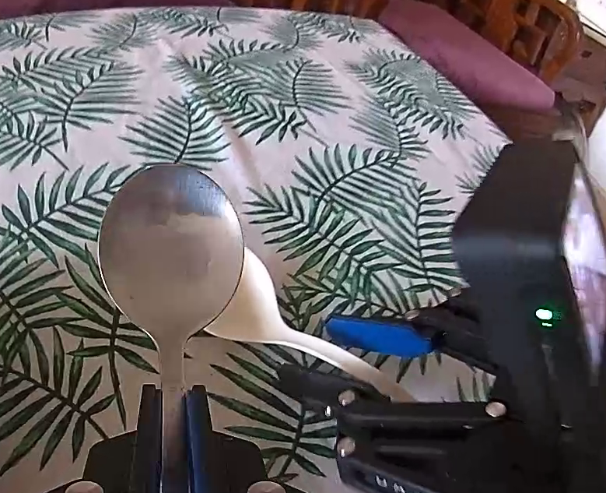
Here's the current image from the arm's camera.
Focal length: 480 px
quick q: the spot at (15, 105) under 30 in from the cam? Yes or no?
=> Yes
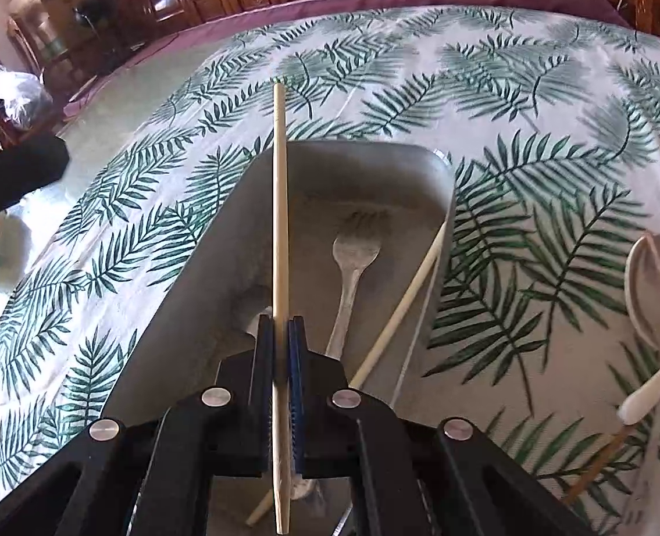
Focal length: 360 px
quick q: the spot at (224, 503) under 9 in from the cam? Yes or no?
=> Yes
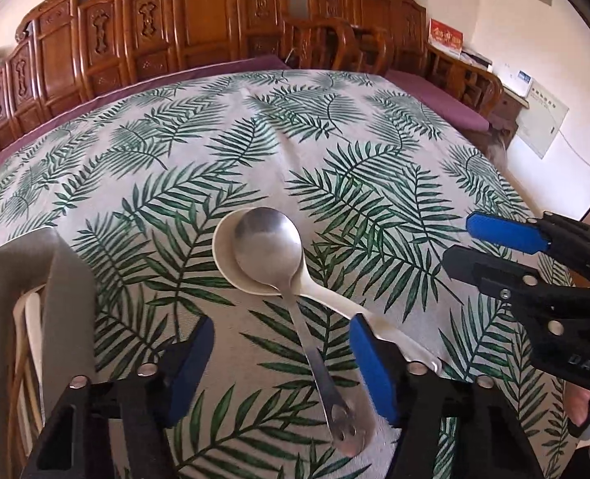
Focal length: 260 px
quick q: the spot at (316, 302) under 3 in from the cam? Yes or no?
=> No
